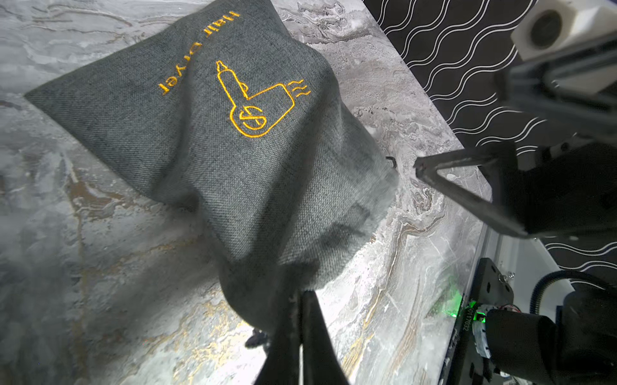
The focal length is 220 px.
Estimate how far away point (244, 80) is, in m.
0.190
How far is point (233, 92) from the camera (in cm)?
18.0
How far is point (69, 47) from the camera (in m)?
0.164
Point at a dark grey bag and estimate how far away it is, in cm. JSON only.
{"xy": [210, 113], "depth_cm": 16.5}
